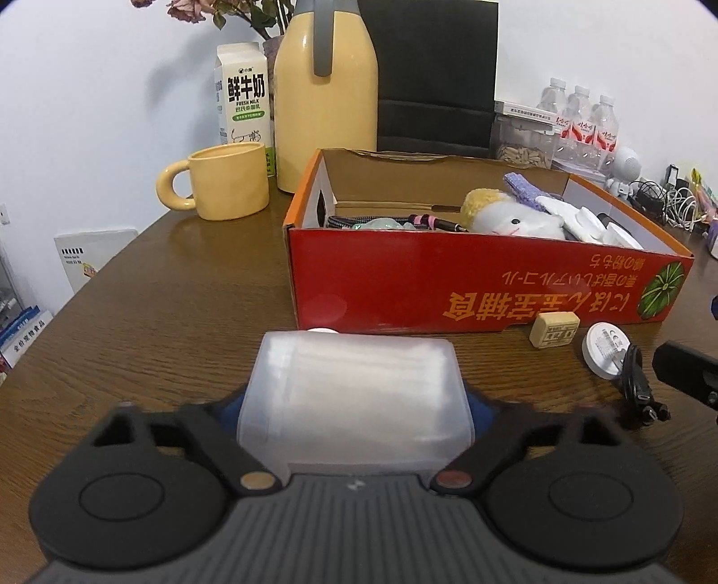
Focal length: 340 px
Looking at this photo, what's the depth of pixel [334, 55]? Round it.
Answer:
31 cm.
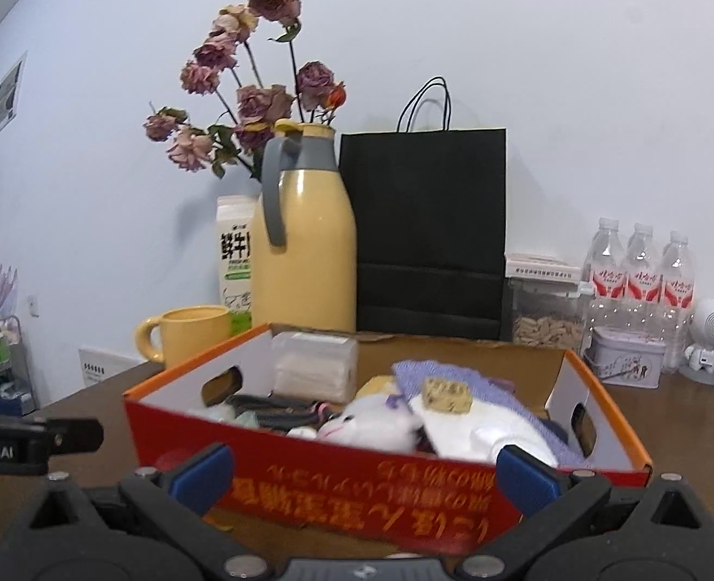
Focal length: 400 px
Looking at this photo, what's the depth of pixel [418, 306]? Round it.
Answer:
57 cm.
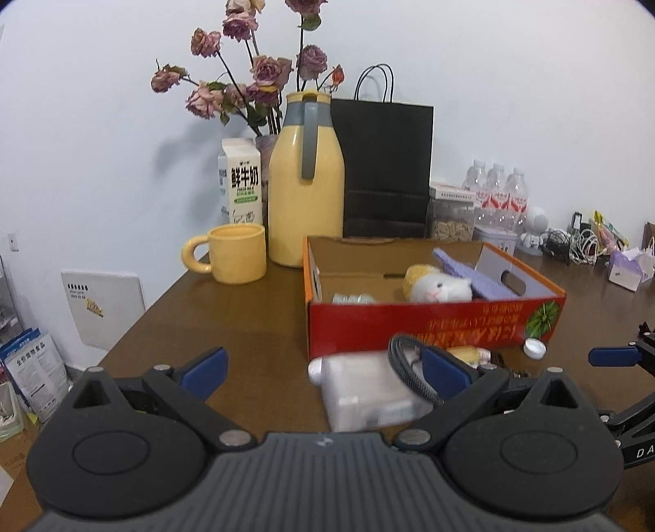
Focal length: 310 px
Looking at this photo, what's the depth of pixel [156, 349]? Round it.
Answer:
30 cm.
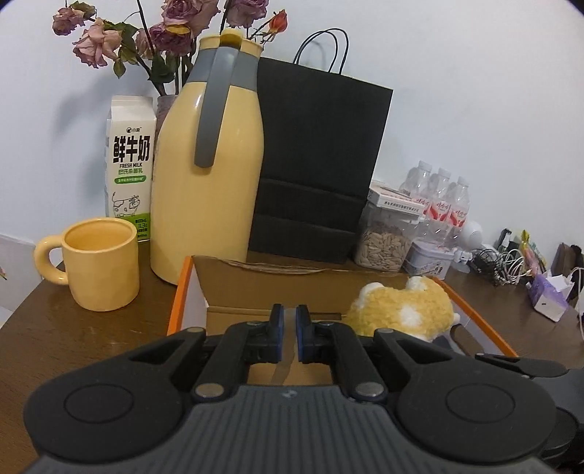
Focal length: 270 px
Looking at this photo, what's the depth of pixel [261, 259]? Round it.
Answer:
45 cm.
